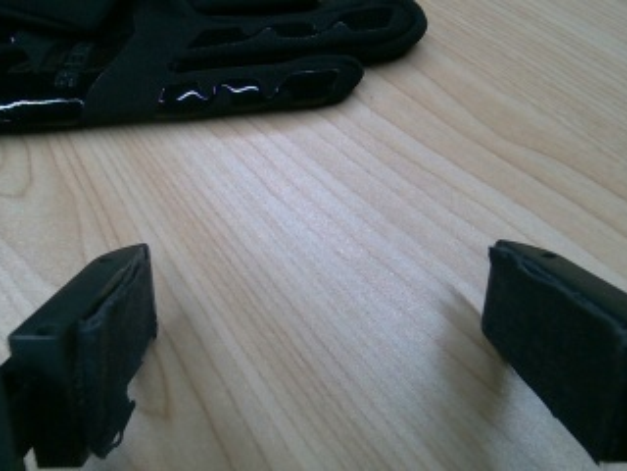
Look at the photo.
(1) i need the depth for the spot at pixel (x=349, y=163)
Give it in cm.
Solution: 12.8
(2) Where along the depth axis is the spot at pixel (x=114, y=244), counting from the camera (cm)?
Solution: 11.0
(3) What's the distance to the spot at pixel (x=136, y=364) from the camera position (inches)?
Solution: 3.0
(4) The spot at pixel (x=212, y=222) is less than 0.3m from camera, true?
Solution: yes
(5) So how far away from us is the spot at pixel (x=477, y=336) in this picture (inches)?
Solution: 4.1
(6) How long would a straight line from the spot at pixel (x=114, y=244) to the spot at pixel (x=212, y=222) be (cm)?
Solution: 2.7
